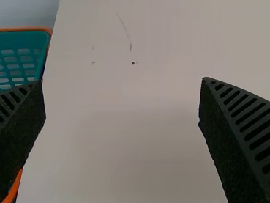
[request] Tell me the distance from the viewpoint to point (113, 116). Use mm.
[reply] Point (113, 116) sits about 368 millimetres away.
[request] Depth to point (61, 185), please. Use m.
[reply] Close to 0.314 metres.
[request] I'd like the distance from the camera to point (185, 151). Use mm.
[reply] 339 millimetres, roughly.
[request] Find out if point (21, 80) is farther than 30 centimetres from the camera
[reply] Yes
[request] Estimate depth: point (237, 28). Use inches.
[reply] It's roughly 18.9 inches from the lens.
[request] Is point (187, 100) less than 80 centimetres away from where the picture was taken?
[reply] Yes
